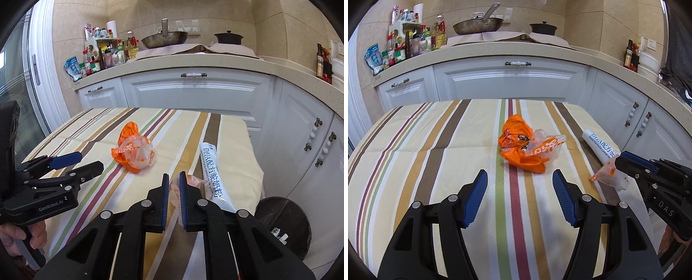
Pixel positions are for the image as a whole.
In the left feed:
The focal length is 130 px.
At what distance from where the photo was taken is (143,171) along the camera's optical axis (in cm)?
22.0

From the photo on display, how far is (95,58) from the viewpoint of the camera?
68.0 cm

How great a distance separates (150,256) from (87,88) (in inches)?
36.35

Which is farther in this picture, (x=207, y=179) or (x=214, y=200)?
(x=207, y=179)

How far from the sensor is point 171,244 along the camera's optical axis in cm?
12.1

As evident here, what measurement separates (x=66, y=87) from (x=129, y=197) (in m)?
0.917

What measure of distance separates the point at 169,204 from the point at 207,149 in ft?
0.327

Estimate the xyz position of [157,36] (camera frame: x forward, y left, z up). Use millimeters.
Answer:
(584, 98, 635)

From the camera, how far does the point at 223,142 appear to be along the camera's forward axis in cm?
25.9

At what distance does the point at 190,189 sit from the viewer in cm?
9.6

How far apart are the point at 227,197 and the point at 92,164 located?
16.1cm

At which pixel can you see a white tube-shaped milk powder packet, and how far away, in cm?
(212, 174), 16.1 cm

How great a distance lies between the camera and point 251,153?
0.226 m

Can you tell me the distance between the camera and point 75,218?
144mm

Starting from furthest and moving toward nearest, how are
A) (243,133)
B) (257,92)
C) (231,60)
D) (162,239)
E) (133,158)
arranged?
(257,92), (231,60), (243,133), (133,158), (162,239)

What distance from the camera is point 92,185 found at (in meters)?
0.200

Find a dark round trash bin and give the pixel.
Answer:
[283,226]

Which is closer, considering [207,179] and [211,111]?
[207,179]

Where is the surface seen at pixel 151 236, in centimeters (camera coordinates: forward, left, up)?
(13.2, 2.7, -11.1)
